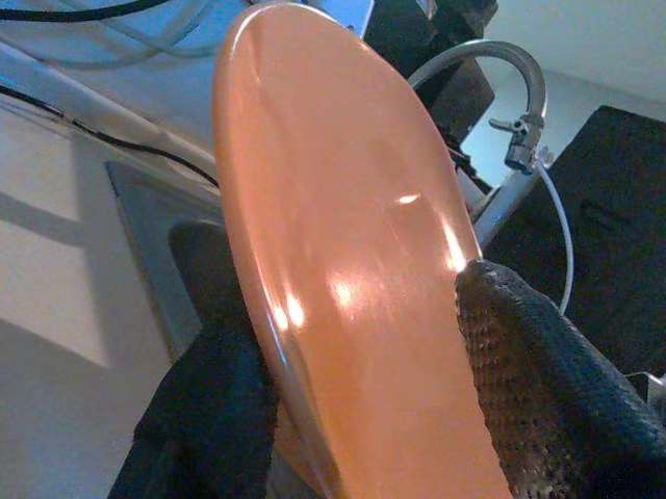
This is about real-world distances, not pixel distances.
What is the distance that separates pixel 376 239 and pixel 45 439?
134 millimetres

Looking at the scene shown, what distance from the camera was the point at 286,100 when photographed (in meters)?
0.13

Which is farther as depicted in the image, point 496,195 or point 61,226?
point 496,195

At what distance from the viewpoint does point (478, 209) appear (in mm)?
792

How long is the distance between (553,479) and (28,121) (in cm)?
41.8

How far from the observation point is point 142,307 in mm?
236

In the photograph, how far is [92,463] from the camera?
14.4 centimetres

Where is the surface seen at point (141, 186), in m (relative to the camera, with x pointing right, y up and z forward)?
(-0.173, 0.065, 0.379)

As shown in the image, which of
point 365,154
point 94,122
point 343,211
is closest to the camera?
point 343,211

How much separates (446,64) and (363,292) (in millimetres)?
485

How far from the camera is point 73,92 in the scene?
38.3 cm

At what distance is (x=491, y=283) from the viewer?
8.5cm

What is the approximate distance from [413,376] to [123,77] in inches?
16.16

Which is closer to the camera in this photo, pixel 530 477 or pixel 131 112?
pixel 530 477

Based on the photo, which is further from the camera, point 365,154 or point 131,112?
point 131,112

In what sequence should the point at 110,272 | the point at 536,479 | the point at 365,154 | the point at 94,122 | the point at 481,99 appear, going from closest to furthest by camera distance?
the point at 536,479 → the point at 365,154 → the point at 110,272 → the point at 94,122 → the point at 481,99

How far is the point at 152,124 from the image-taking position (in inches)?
17.52

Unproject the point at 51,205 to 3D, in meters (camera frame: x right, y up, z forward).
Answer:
(-0.178, 0.034, 0.265)

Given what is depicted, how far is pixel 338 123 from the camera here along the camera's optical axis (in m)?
0.17

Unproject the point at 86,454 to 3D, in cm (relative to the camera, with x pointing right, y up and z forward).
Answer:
(-8.5, -6.8, 14.6)

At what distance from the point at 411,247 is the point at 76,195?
0.24 metres

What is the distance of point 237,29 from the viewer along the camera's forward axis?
4.05 inches

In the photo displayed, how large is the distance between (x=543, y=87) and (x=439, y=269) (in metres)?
0.34
